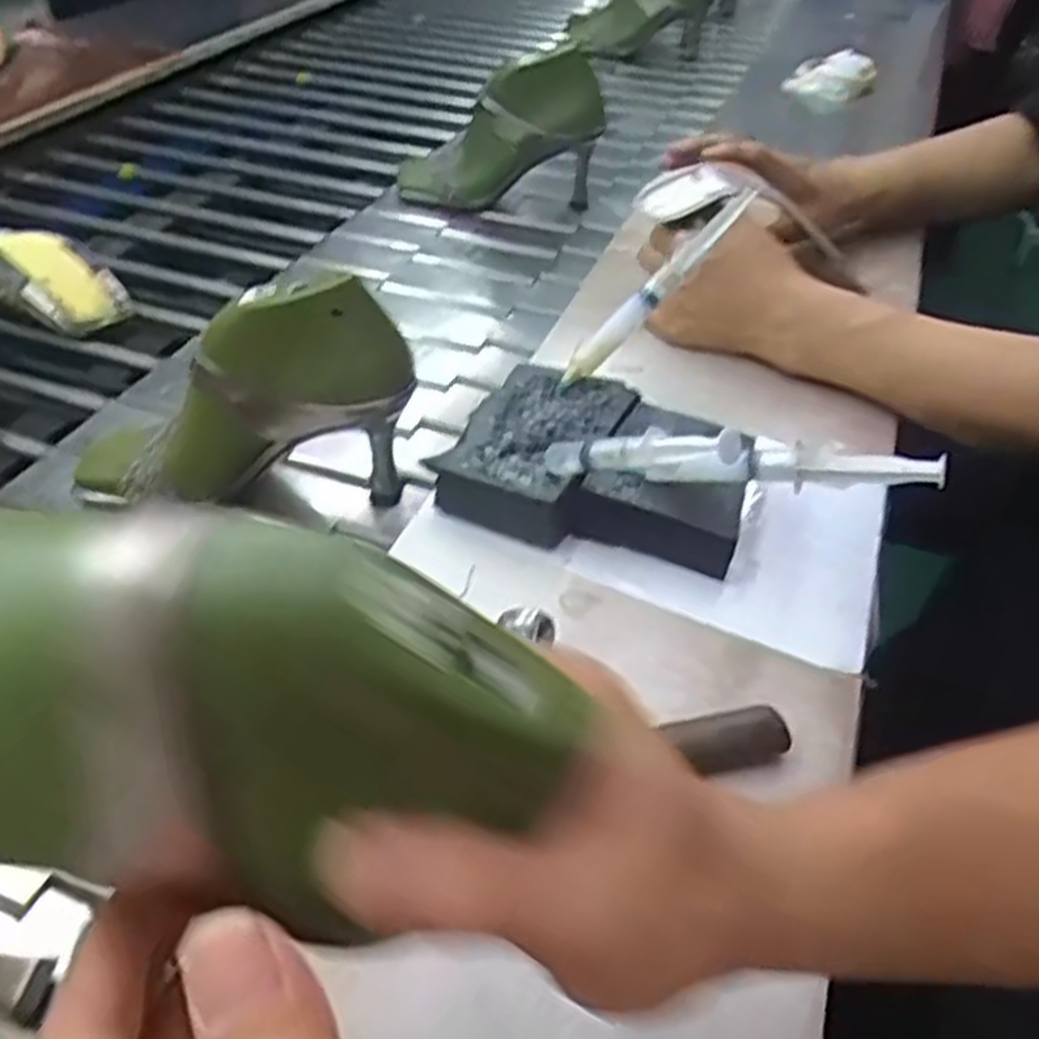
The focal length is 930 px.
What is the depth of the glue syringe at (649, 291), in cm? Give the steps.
Edges: (754, 191), (560, 388)
Physical size ≈ 16.2 cm
Size in the image = √((754 − 560)² + (388 − 191)²) = 276 px
Depth = focal length × physical size ÷ size in the image = 930 × 16.2 ÷ 276 = 54.6 cm
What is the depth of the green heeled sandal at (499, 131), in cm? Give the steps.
Edges: (398, 169), (588, 169)
Physical size ≈ 19.5 cm
Size in the image = 588 − 398 = 190 px
Depth = focal length × physical size ÷ size in the image = 930 × 19.5 ÷ 190 = 95.4 cm
